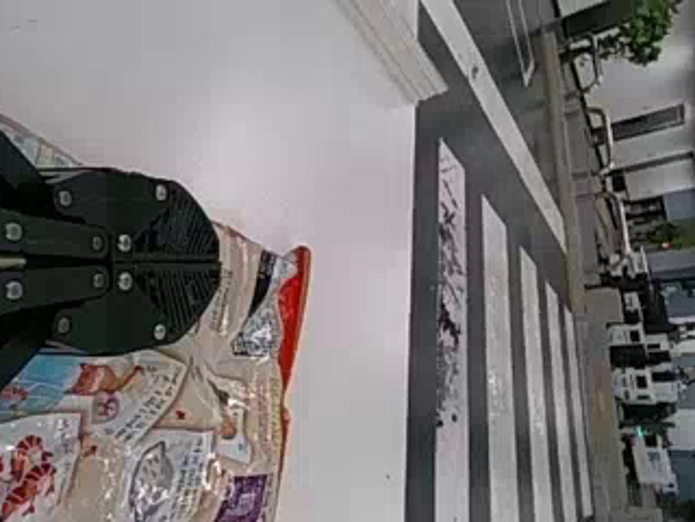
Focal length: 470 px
(1) Length of the straight line joining pixel column 637, row 268 and pixel column 485, row 79 in cm? No need to be exact. Number only.
Solution: 629
(2) distance from camera to pixel column 452, row 199 in cm? No need to be exact. Number only.
Solution: 281
(3) Which one is farther, camera-wise: pixel column 637, row 268 or pixel column 431, row 392?
Solution: pixel column 637, row 268
(4) Please compare pixel column 372, row 460 and pixel column 485, row 79 and say which is nearer to the camera.
Solution: pixel column 372, row 460
(5) How far away does pixel column 687, row 418 sit from the point where this was shot in cm? No need to be exact. Number only.
Solution: 1108
